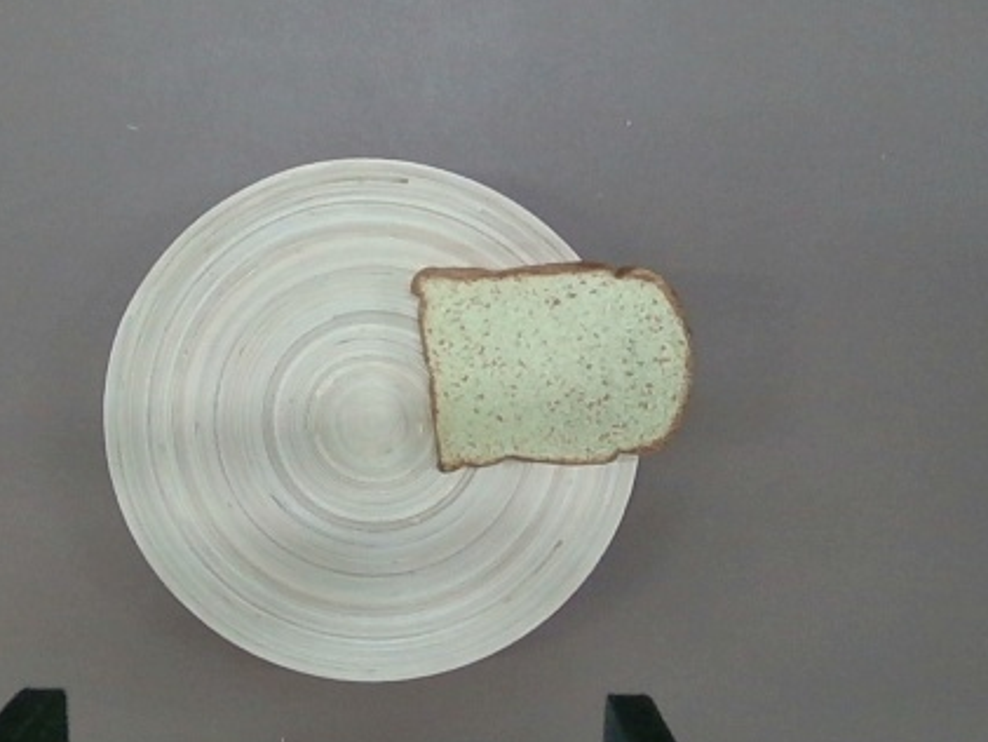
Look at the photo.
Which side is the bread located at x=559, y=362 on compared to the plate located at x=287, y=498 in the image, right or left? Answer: Right
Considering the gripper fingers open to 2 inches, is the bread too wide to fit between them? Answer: Yep
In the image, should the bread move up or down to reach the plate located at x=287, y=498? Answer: Down
